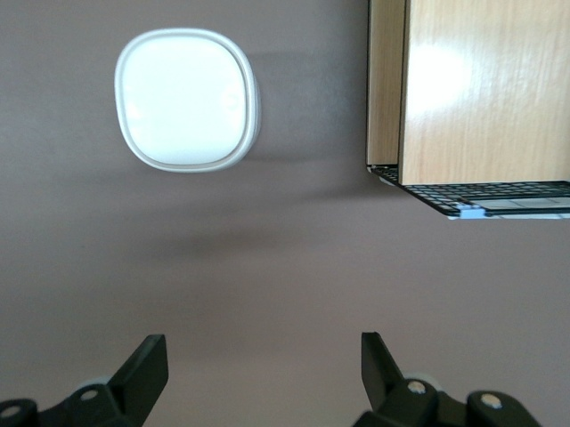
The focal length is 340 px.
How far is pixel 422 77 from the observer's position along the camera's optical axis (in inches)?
11.40

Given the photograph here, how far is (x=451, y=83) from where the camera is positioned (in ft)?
0.95

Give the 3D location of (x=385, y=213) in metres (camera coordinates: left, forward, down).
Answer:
(-0.136, 0.486, 0.000)

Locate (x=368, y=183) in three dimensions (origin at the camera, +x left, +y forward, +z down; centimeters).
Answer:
(-11.0, 47.6, -4.2)

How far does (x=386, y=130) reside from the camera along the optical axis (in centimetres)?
44.1

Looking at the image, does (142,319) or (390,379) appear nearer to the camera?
(390,379)

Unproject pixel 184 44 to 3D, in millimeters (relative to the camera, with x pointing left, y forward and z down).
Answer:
(94, 308, -154)

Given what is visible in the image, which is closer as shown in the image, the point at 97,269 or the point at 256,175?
the point at 256,175

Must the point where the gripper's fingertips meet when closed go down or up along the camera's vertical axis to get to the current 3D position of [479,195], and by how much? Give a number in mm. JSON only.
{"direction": "up", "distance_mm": 69}

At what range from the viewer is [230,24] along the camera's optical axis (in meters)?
0.43

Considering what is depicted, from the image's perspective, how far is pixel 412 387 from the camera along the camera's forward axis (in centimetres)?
9.5

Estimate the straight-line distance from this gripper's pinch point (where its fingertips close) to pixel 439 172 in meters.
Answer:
0.23

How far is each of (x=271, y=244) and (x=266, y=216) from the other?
0.04m

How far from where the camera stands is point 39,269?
1.679 feet

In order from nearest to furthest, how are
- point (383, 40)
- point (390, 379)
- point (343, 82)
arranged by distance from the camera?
point (390, 379)
point (383, 40)
point (343, 82)

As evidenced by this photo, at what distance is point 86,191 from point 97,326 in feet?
0.70

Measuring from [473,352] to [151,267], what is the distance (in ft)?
1.70

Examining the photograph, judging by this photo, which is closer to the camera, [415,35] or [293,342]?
[415,35]

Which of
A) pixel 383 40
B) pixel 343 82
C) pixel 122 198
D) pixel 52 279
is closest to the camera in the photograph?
pixel 383 40

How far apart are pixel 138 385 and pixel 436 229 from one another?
0.46 metres

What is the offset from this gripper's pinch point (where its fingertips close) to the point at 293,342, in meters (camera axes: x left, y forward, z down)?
(-0.017, 0.384, 0.150)

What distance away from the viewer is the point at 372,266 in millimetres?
506

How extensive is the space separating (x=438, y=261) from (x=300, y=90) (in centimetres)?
31.4

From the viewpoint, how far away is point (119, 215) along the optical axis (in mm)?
490

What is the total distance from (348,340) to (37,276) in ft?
1.59

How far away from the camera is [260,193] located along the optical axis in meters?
0.48

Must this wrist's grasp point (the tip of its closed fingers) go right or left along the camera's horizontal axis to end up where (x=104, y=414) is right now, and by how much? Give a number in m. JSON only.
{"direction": "left", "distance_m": 0.036}
